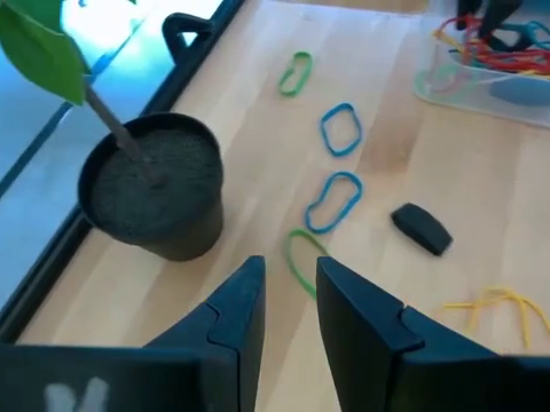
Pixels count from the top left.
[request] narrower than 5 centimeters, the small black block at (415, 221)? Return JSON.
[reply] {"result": true}
